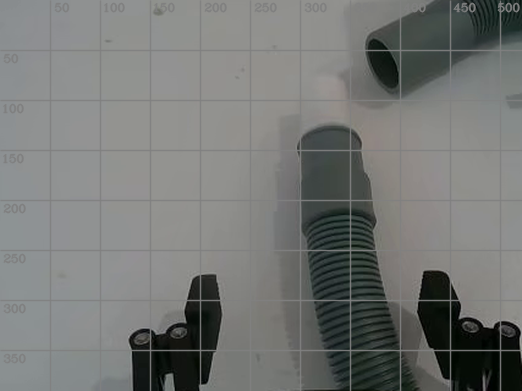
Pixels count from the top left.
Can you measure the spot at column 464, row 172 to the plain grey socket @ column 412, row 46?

57 millimeters

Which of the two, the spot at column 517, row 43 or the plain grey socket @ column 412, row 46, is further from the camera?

The spot at column 517, row 43

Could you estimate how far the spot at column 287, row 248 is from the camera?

169 millimeters

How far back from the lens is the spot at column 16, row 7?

230 millimeters

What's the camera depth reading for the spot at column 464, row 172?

189 millimeters

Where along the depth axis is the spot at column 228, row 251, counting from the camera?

167 millimeters

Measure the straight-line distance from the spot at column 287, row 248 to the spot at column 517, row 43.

163 millimeters

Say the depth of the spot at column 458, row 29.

202 millimeters

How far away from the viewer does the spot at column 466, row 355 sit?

123 millimeters

